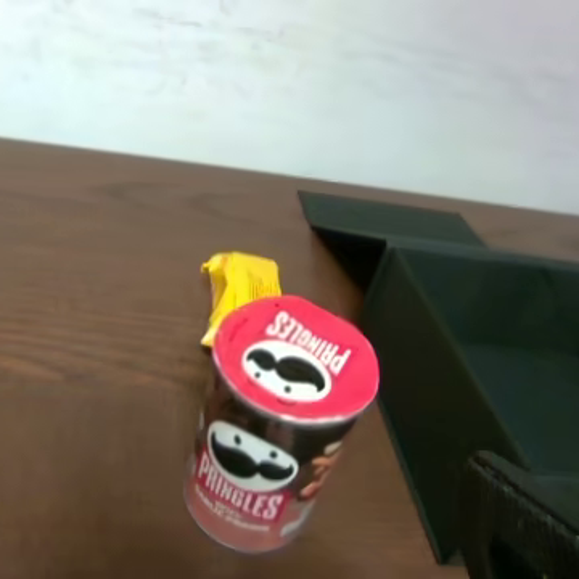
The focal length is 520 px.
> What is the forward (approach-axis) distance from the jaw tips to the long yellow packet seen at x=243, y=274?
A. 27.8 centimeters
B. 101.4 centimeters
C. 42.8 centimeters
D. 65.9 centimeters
A
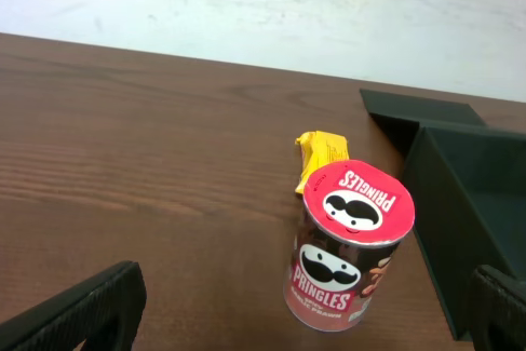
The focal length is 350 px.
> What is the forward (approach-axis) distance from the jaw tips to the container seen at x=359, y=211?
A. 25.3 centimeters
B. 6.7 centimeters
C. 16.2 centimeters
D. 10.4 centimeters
D
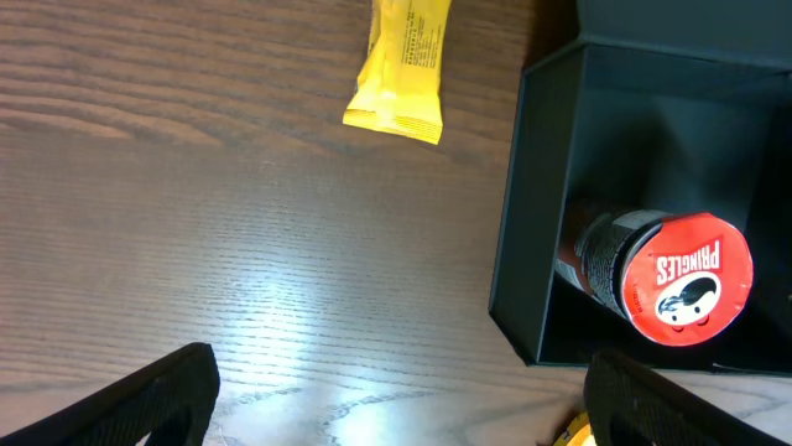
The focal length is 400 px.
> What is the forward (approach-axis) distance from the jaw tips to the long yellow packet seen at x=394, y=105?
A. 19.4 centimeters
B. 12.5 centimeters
A
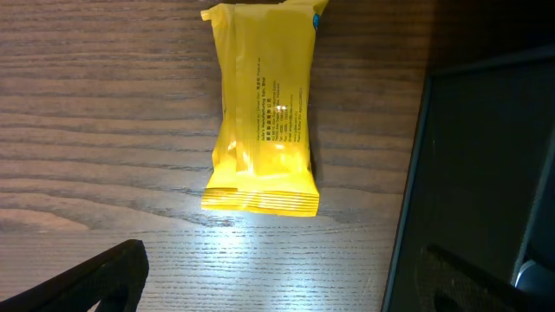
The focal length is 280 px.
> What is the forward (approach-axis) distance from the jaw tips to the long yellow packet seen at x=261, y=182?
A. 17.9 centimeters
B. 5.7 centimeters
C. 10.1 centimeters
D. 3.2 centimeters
B
